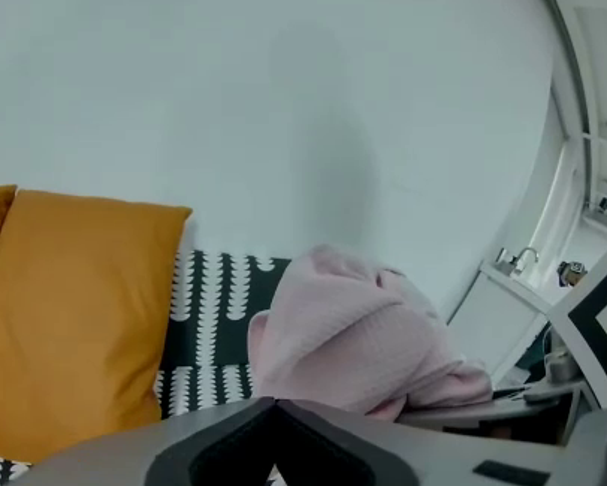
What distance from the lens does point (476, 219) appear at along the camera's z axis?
0.96 m

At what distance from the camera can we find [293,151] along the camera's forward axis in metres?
0.55

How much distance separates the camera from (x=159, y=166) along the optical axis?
425 millimetres

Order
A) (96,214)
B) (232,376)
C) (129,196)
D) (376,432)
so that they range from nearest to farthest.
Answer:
1. (376,432)
2. (96,214)
3. (129,196)
4. (232,376)

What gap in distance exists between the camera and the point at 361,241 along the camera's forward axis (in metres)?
0.71

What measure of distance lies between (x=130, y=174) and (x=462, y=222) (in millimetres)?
1181

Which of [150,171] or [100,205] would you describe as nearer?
[100,205]

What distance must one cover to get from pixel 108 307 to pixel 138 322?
2.08 inches

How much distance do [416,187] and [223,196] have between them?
0.61 m

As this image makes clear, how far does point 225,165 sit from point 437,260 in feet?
2.98

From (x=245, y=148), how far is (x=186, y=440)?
0.54 meters

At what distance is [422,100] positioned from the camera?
2.103 feet

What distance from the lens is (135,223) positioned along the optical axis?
0.33 m

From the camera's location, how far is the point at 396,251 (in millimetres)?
797

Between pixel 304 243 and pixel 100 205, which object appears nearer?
pixel 100 205

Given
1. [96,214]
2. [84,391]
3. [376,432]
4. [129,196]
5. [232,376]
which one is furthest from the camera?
[232,376]

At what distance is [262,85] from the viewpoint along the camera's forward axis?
46.7 cm

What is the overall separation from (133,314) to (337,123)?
61.7cm

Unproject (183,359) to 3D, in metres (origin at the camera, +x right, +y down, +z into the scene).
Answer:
(-0.305, 0.292, 0.470)

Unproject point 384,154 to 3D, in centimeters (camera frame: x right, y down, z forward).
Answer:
(23.9, -26.2, 65.5)

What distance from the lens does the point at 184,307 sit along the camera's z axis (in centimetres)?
45.9

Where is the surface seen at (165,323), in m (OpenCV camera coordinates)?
(-0.237, 0.133, 0.324)

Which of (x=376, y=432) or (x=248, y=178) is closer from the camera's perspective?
(x=376, y=432)
